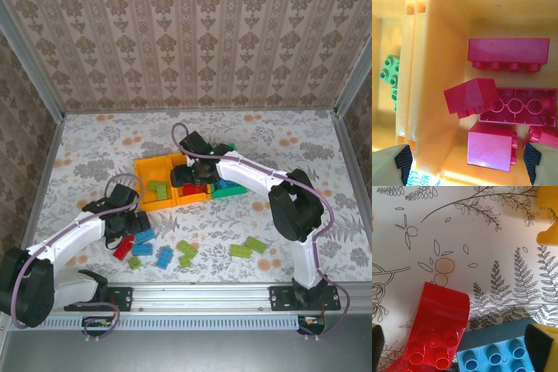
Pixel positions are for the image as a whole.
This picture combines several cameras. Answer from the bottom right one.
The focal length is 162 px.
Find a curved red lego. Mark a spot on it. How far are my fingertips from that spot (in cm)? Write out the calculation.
Where the fingertips would meet: at (453, 332), depth ~ 9.4 cm
Curved red lego: at (437, 331), depth ~ 9.9 cm
Forward = object depth - fingertip depth = 9.9 - 9.4 = 0.5 cm
Right of the fingertips ~ -1.0 cm
Down from the fingertips ~ 0.1 cm
Straight-line distance = sqrt(forward**2 + right**2 + down**2) = sqrt(0.5**2 + (-1.0)**2 + 0.1**2) = 1.1 cm
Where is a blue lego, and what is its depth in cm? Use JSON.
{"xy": [499, 349], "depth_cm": 10.8}
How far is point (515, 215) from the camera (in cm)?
10.7
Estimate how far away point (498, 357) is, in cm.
10.5
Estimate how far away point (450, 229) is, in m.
0.104
